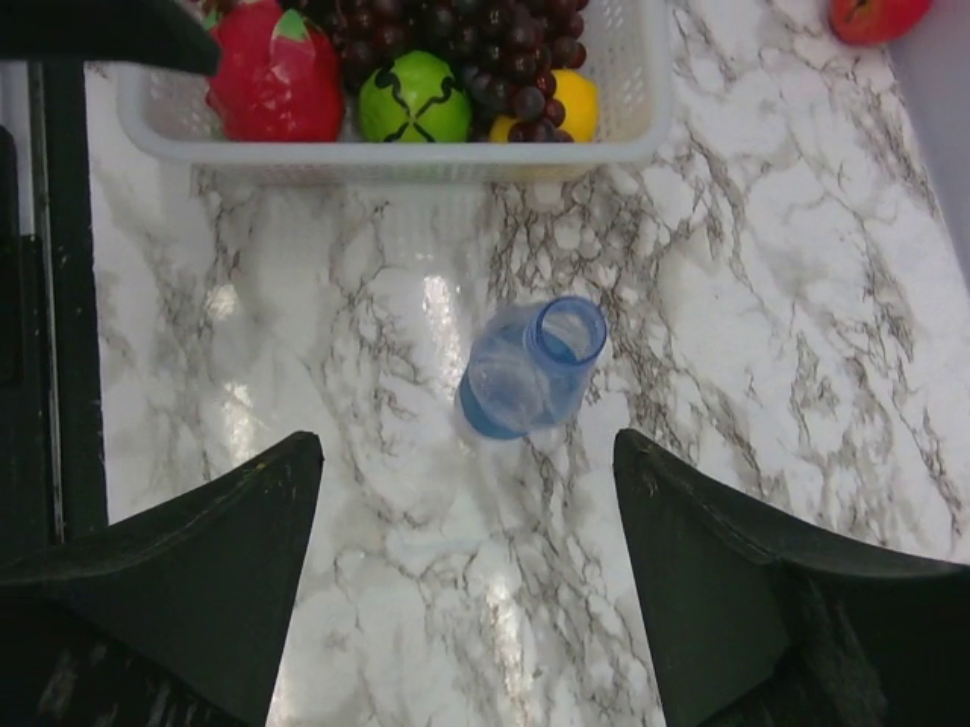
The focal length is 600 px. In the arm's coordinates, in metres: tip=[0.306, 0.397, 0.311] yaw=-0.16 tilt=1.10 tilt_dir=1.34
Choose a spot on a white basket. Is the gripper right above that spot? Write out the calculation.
White basket: pixel (170, 121)
Spot straight below the gripper: (429, 484)
Gap right in the image ≈ -0.172 m
Gap up in the image ≈ 0.227 m
Image right, in the arm's axes = (cos(yaw), sin(yaw)) = (cos(-0.16), sin(-0.16)) = (0.987, -0.159)
Image up, in the arm's axes = (-sin(yaw), cos(yaw)) = (0.159, 0.987)
Move = gap right × image right + gap up × image up = -0.172 × (0.987, -0.159) + 0.227 × (0.159, 0.987) = (-0.134, 0.251) m
Target = tip + move = (0.306, 0.397) + (-0.134, 0.251) = (0.172, 0.648) m
Distance to move = √((-0.134)² + 0.251²) = 0.285 m
Lined up (within 0.02 m)? 0.285 ≥ 0.02, so no
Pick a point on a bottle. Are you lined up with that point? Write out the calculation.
Bottle: pixel (534, 362)
Spot straight below the gripper: (429, 484)
Gap right in the image ≈ 0.038 m
Gap up in the image ≈ 0.044 m
Image right, in the arm's axes = (cos(yaw), sin(yaw)) = (cos(-0.16), sin(-0.16)) = (0.987, -0.159)
Image up, in the arm's axes = (-sin(yaw), cos(yaw)) = (0.159, 0.987)
Move = gap right × image right + gap up × image up = 0.038 × (0.987, -0.159) + 0.044 × (0.159, 0.987) = (0.045, 0.037) m
Target = tip + move = (0.306, 0.397) + (0.045, 0.037) = (0.351, 0.434) m
Distance to move = √(0.045² + 0.037²) = 0.058 m
Lined up (within 0.02 m)? 0.058 ≥ 0.02, so no
